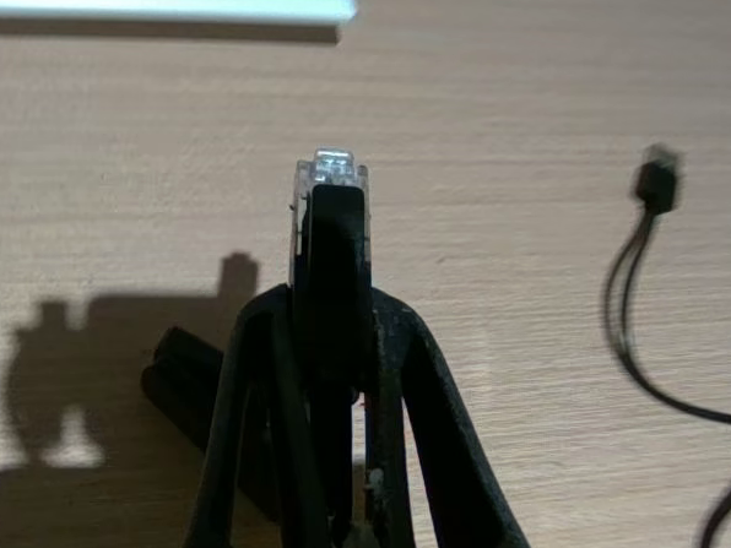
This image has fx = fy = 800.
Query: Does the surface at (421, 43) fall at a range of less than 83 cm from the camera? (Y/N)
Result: Y
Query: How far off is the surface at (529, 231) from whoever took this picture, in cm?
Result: 34.2 cm
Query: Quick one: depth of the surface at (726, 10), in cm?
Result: 44.1 cm
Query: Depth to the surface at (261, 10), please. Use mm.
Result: 302 mm
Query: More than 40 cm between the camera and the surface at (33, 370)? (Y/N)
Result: N
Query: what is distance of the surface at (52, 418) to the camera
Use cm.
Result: 23.8 cm
